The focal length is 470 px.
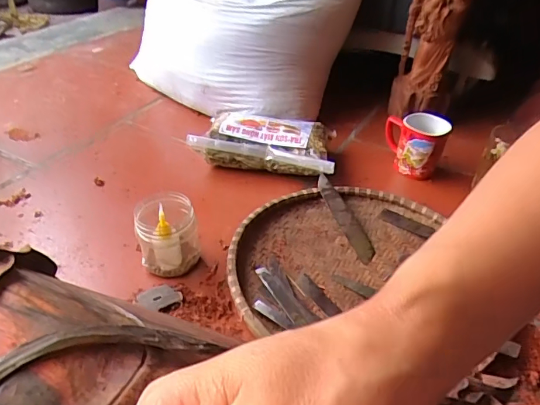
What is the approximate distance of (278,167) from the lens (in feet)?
2.469

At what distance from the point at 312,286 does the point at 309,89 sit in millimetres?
423

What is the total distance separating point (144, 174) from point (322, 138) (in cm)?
30.1

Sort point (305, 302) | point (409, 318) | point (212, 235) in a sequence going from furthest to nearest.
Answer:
point (212, 235), point (305, 302), point (409, 318)

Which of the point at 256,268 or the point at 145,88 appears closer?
the point at 256,268

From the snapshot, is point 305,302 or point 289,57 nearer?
point 305,302

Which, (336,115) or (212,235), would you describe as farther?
(336,115)

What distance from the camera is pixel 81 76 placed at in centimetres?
108.7

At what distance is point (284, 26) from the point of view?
33.27 inches

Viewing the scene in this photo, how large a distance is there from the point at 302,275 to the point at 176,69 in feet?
1.742

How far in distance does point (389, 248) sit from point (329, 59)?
0.535 m

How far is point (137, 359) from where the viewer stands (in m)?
0.226

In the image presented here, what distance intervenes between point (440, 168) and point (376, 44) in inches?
13.33

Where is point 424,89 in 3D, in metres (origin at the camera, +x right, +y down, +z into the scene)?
(0.287, -0.209, 0.863)

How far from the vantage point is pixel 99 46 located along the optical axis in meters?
1.265

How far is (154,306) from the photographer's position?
21.35 inches

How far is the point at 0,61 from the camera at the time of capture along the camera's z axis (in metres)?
1.174

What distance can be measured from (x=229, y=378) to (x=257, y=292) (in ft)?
1.418

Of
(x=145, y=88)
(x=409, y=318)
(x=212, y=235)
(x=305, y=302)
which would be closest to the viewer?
(x=409, y=318)

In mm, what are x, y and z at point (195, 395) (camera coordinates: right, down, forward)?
(-22, 56, 135)

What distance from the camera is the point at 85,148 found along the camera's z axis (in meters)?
0.831

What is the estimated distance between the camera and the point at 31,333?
0.223 meters

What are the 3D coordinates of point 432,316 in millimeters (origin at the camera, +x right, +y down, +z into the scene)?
(54, 38, 156)
